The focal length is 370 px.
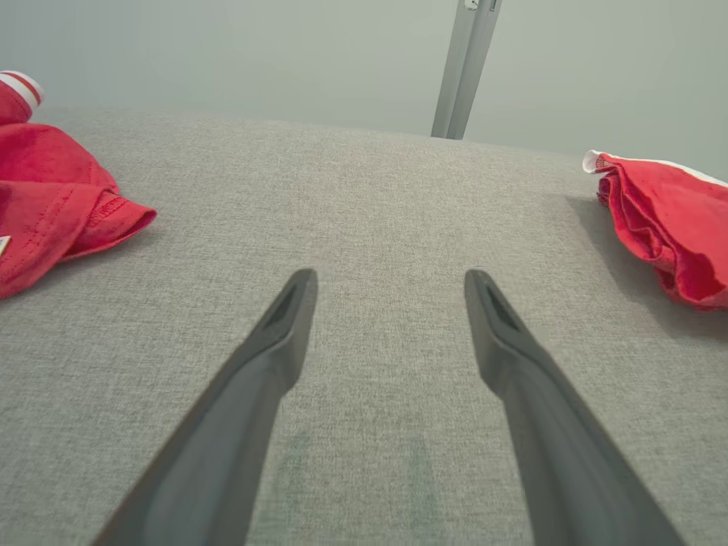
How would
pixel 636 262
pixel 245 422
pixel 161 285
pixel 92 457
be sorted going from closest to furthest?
pixel 245 422, pixel 92 457, pixel 161 285, pixel 636 262

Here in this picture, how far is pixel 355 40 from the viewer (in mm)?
562

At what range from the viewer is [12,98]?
212mm

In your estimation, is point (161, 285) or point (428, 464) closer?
point (428, 464)

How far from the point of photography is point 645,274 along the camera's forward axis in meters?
0.231

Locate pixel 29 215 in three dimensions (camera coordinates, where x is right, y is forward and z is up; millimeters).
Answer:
(-153, 169, 26)

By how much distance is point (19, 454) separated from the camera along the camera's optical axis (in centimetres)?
13.1

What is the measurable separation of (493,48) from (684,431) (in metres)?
0.616

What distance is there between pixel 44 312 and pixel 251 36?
1.742ft

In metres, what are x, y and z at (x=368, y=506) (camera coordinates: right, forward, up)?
(0.002, 0.133, -0.083)

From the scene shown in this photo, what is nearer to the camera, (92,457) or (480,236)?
(92,457)

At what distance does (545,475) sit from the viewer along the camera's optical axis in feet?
0.207

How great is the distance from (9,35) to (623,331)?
81.5 centimetres

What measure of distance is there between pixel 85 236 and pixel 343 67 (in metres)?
0.524

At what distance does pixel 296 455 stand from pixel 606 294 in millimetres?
193

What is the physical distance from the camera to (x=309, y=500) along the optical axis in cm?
13.2

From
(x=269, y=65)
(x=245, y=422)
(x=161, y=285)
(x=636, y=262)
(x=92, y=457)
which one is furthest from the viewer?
(x=269, y=65)

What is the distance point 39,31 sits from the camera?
0.510 meters

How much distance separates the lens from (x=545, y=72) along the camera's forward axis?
0.614 m

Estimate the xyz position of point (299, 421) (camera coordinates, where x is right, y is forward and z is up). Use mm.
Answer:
(-25, 149, -59)

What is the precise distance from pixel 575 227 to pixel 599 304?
78mm

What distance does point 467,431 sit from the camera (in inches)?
5.99
